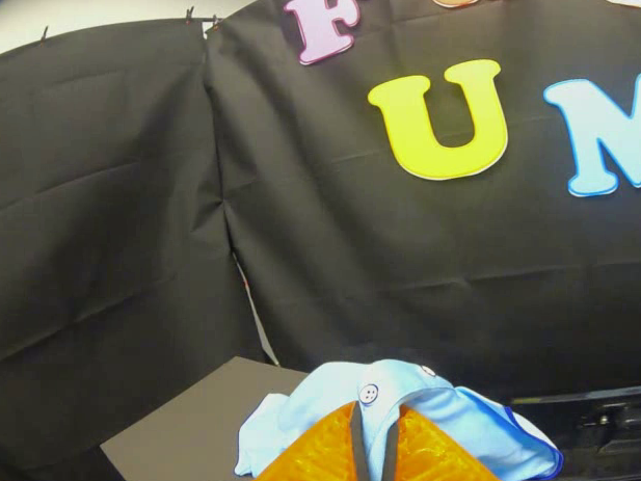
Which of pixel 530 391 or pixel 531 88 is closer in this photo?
pixel 531 88

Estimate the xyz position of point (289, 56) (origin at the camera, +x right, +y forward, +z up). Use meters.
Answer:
(-0.120, 0.878, 0.628)

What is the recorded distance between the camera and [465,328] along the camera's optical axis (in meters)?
0.789

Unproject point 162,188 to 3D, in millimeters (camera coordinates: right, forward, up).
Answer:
(-451, 884, 173)

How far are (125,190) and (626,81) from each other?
1.258 meters

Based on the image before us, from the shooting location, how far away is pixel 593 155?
536 millimetres

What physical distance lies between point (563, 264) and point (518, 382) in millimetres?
402

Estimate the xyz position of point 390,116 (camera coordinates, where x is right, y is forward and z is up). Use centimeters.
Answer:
(16.1, 79.1, 35.9)

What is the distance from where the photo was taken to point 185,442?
298 millimetres

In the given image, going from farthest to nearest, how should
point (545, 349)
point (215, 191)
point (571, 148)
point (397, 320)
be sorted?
1. point (215, 191)
2. point (397, 320)
3. point (545, 349)
4. point (571, 148)

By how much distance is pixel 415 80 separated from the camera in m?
0.737

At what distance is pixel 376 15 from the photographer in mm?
740

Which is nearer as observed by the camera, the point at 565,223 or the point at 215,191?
the point at 565,223

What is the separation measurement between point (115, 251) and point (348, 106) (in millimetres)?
731

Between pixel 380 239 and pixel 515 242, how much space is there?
0.337 metres

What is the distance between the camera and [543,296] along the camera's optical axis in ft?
2.175

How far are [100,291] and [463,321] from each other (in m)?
0.932

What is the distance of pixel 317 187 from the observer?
906 mm

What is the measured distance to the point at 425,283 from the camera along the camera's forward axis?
825 mm

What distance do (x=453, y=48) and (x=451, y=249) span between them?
23.20 inches

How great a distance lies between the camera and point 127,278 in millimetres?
772

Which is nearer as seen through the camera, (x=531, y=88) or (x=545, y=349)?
(x=531, y=88)

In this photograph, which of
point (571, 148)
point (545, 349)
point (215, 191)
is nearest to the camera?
point (571, 148)
